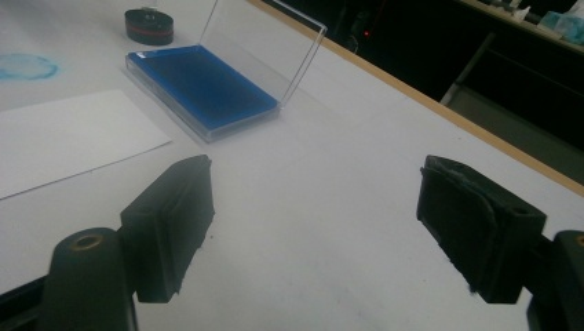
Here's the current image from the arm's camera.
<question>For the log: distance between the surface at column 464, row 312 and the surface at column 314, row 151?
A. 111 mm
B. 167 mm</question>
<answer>B.</answer>
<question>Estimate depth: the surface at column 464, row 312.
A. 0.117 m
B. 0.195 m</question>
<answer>B.</answer>
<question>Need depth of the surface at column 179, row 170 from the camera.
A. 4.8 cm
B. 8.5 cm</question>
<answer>B.</answer>
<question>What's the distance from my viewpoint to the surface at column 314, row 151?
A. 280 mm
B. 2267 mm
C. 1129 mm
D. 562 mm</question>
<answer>A.</answer>
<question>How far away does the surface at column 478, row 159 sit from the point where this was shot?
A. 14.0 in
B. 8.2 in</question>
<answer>A.</answer>
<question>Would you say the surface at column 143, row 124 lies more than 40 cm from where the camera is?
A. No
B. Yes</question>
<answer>A.</answer>
